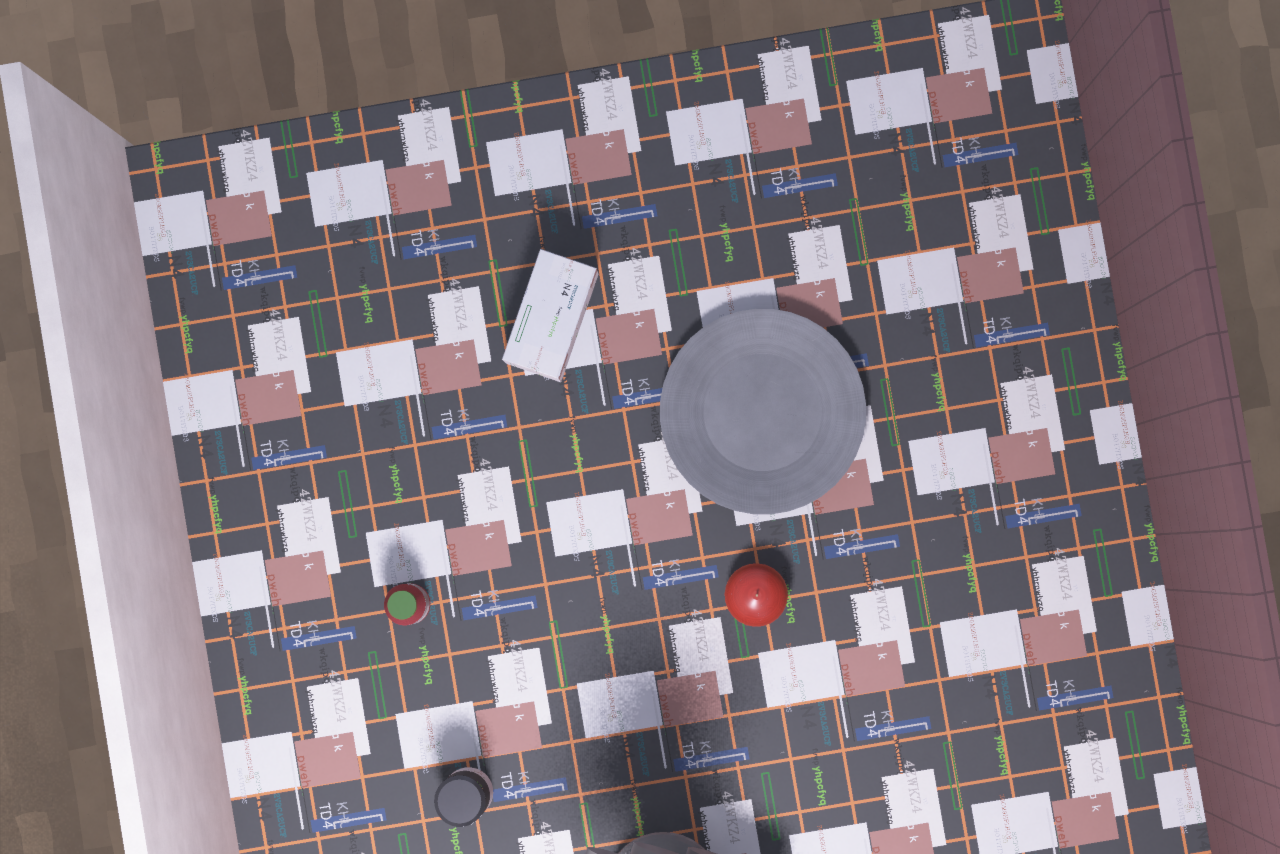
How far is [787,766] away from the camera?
11.114 feet

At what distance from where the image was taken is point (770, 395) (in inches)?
133.89

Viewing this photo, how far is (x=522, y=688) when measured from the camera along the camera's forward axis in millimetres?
3396

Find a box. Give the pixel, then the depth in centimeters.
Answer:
(550, 315), 334.0 centimeters

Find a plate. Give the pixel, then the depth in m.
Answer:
(762,411), 3.400 m

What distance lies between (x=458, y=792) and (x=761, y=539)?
43.1 cm

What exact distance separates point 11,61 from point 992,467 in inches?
60.16

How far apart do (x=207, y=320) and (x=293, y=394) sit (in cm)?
12.3

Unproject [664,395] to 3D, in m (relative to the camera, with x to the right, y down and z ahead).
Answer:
(0.026, -0.034, 3.384)

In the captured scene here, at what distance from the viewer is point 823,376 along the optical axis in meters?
3.40

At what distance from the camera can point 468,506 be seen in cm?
340.6

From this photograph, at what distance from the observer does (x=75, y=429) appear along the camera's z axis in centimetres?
289.0

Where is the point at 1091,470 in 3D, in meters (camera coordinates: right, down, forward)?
(0.485, 0.047, 3.395)

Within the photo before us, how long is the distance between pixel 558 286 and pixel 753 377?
0.24 m

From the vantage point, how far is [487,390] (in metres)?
3.41

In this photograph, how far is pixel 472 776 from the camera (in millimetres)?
3286
